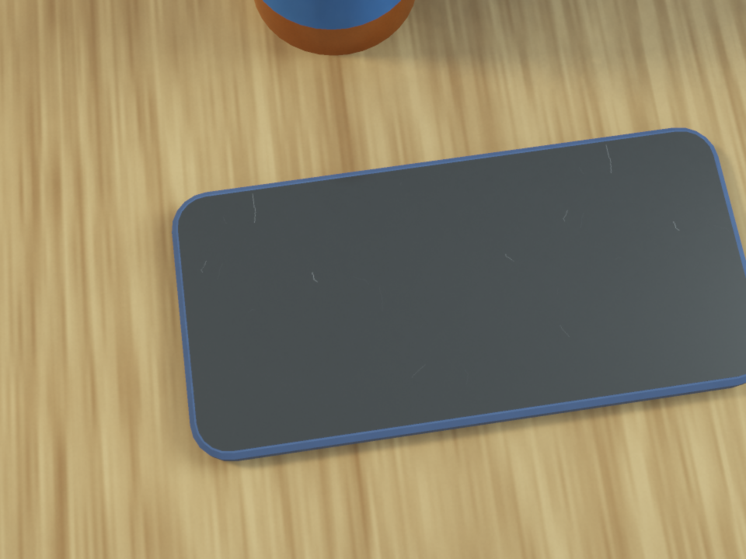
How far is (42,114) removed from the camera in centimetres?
28.2

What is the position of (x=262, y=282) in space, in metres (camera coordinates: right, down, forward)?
(-0.030, 0.001, 0.259)

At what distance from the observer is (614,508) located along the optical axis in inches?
9.86

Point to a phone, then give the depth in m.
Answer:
(458, 293), 0.258 m

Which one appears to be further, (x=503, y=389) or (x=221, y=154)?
(x=221, y=154)

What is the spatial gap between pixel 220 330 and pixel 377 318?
0.138 ft

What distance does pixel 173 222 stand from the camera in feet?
0.871

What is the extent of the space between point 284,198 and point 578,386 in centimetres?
9.4

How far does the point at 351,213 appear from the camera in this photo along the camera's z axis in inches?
10.41

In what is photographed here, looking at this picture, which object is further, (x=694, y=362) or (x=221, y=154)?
(x=221, y=154)

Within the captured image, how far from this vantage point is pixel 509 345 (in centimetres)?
25.4

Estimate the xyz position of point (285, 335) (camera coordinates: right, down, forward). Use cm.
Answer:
(-2.3, 1.5, 25.5)

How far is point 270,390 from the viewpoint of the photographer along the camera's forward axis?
25.1 cm

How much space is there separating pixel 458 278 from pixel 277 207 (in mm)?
54

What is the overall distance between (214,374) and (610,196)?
0.118 metres

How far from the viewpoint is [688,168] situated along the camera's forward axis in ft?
0.878

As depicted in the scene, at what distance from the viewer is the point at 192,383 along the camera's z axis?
25.2 centimetres
